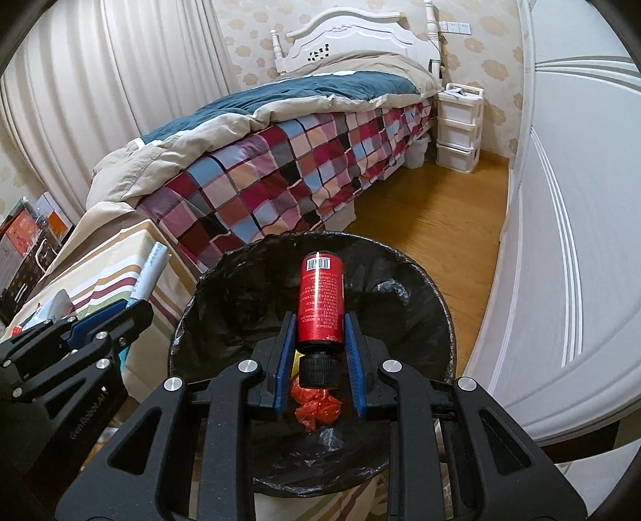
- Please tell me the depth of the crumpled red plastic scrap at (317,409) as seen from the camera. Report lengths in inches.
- 10 inches
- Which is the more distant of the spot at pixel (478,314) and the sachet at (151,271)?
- the spot at pixel (478,314)
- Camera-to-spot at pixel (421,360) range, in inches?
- 8 inches
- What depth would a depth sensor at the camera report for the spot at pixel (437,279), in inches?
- 35 inches
